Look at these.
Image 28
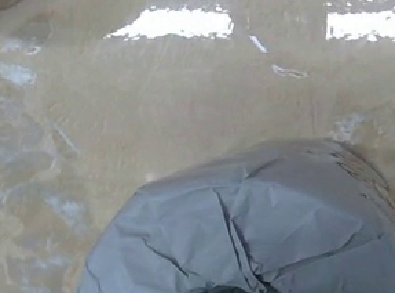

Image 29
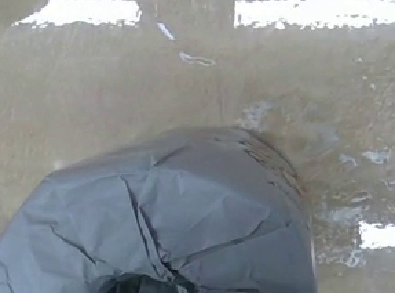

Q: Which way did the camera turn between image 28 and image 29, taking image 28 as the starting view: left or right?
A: right
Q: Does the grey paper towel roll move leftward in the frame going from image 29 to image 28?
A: no
